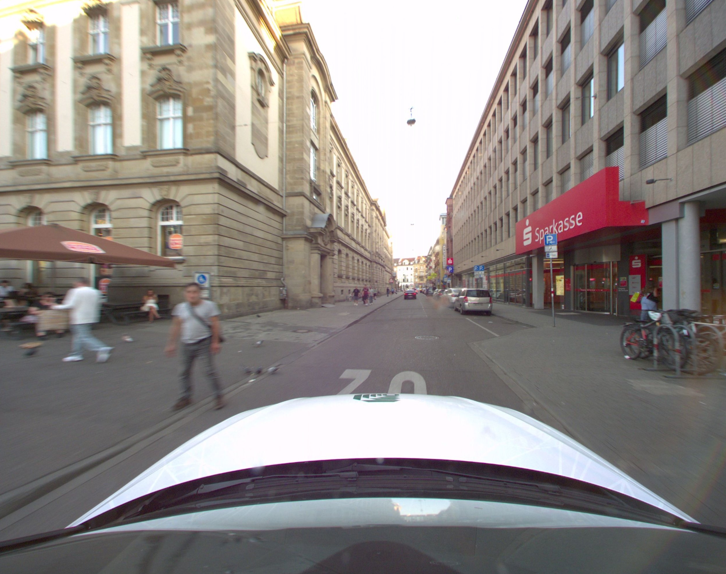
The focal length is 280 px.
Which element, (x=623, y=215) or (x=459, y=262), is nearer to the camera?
(x=623, y=215)

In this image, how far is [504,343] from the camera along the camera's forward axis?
737 centimetres

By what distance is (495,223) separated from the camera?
26.1 metres

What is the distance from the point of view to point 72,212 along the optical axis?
14.3 metres

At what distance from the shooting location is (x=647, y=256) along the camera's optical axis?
1157 centimetres

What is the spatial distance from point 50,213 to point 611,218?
24.4m

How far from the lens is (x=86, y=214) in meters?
14.4

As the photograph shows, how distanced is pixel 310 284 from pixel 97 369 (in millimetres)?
14663

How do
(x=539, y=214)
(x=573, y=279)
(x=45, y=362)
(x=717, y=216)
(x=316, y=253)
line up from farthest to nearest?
(x=316, y=253), (x=573, y=279), (x=539, y=214), (x=717, y=216), (x=45, y=362)

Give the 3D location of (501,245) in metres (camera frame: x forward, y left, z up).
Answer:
(23.94, -12.02, 3.52)

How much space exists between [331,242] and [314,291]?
5186mm

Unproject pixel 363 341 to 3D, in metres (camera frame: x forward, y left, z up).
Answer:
(8.47, -0.01, -1.61)

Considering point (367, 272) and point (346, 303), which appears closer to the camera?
point (346, 303)

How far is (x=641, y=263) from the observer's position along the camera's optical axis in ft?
38.2

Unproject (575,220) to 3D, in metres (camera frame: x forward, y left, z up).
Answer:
(10.90, -8.48, 2.61)

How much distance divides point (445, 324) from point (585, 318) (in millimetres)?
6547

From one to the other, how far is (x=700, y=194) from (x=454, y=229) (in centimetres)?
4567

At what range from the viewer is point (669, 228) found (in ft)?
27.2

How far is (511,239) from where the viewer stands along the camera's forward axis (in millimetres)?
21551

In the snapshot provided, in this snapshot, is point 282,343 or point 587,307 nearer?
point 282,343

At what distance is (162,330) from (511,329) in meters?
12.4

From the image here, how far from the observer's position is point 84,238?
33.1ft

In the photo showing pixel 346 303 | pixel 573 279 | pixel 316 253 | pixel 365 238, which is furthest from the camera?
pixel 365 238
